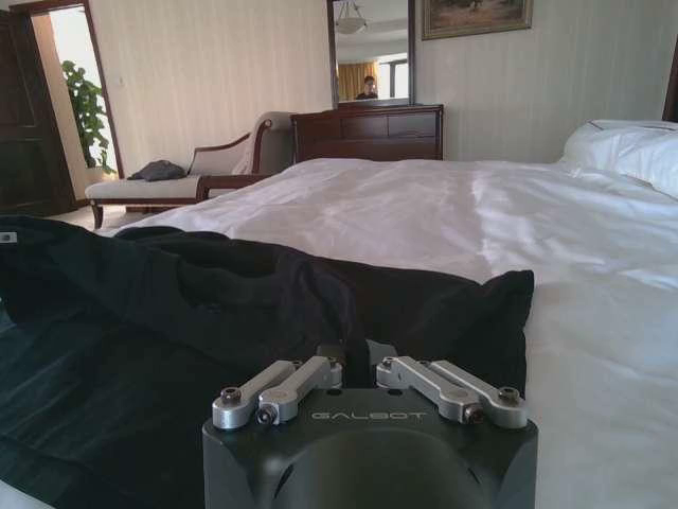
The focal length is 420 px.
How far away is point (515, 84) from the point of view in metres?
3.193

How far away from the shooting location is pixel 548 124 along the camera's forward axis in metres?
3.218

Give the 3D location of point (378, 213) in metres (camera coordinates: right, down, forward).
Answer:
(0.077, -0.078, 0.732)

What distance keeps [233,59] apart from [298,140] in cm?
111.3

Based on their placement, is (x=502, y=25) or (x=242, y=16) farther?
(x=242, y=16)

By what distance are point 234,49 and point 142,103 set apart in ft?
3.679

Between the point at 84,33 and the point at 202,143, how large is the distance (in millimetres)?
1778

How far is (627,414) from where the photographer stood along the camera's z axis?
0.254 m

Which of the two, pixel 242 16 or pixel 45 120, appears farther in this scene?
pixel 45 120

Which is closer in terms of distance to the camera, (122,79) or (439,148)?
(439,148)

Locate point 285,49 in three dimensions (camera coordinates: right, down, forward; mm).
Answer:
(-423, -1796, 3542)

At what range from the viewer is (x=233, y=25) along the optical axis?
3595 mm

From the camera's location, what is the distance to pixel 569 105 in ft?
10.309

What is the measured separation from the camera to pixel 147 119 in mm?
4072

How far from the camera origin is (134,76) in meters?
3.977

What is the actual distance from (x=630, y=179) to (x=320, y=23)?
3130 millimetres

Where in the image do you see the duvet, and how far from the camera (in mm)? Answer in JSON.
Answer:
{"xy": [477, 211], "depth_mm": 733}

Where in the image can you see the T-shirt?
[211,308]

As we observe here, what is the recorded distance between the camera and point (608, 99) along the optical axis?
10.056ft
